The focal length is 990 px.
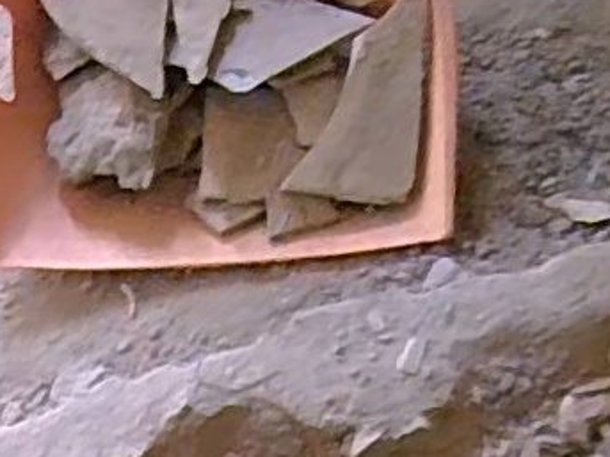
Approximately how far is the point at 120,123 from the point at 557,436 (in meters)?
0.401

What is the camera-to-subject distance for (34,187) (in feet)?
2.561

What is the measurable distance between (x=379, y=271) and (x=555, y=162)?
0.632ft

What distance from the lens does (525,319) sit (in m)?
0.661

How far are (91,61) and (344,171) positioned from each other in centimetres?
23.5

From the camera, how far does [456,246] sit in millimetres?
760

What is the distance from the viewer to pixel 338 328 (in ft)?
2.166

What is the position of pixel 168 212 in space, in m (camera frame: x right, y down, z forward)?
(-0.108, -0.013, 0.780)

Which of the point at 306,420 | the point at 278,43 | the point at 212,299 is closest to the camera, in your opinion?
the point at 306,420

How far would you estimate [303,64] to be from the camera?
813 mm

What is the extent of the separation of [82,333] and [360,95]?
29.0 centimetres

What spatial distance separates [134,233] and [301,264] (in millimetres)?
132

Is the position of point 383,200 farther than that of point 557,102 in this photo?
No

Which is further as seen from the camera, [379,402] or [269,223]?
[269,223]

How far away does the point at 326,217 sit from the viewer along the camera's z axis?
2.541 ft

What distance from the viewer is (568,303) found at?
66.7 cm

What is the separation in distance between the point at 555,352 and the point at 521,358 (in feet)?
0.078

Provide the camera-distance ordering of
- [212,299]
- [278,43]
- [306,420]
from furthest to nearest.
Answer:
[278,43] > [212,299] > [306,420]

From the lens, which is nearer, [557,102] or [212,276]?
[212,276]

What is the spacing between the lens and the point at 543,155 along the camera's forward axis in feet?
2.724

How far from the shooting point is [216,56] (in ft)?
2.627

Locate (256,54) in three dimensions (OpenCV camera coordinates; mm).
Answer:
(-39, -143, 809)

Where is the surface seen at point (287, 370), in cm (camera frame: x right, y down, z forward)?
(-1.2, 9.2, 64.3)
